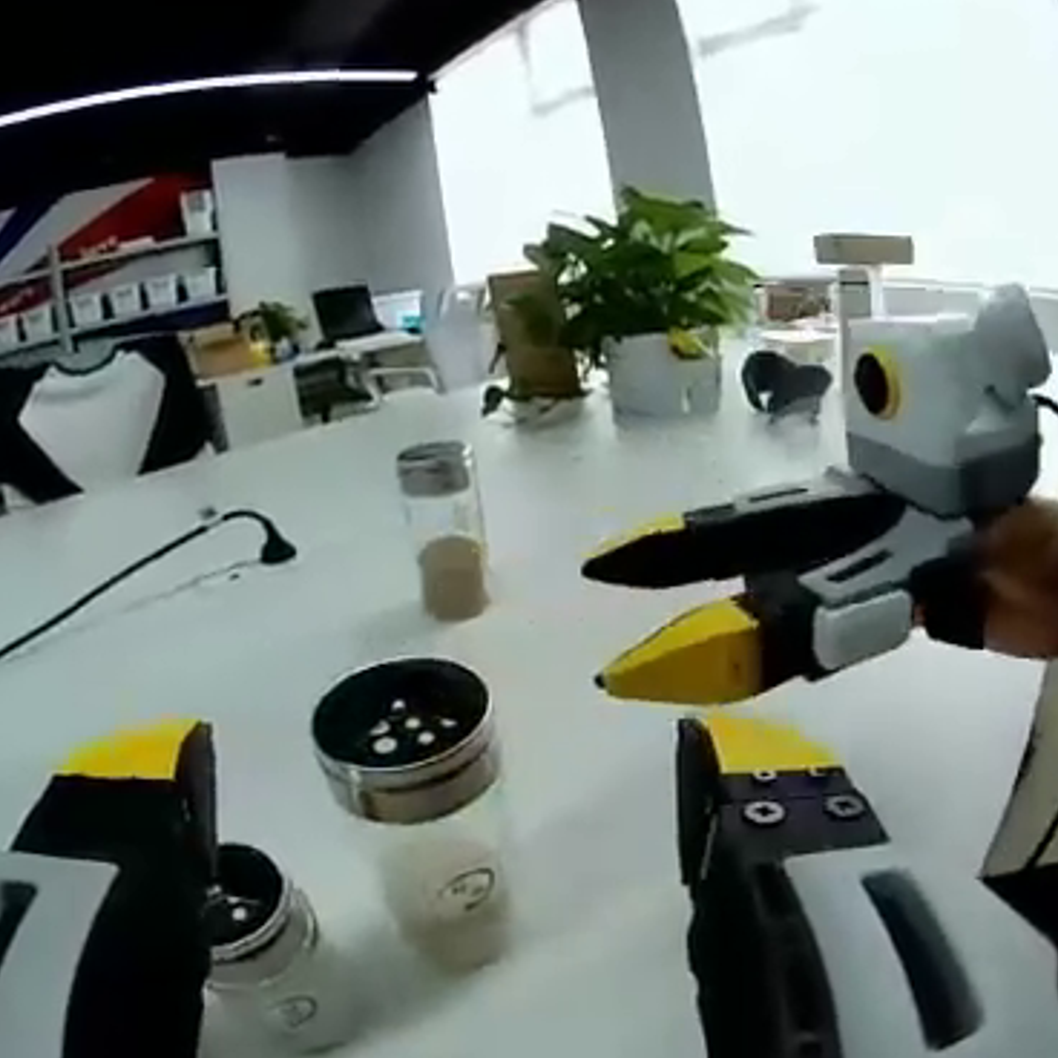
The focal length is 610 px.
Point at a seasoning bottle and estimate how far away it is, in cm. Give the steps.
Position in the image: (441, 493)
Endpoints: (432, 445), (458, 618)
Apparent span = sqrt((458 - 432)**2 + (618 - 445)**2) = 175 px
Actual span ~ 12.7 cm
Depth = focal length * actual span / apparent span = 610 * 12.7 / 175 = 44.3 cm
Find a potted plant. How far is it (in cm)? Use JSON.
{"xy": [651, 286], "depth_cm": 86.0}
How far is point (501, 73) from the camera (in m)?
3.28
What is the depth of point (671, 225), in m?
0.84
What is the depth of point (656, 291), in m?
0.86
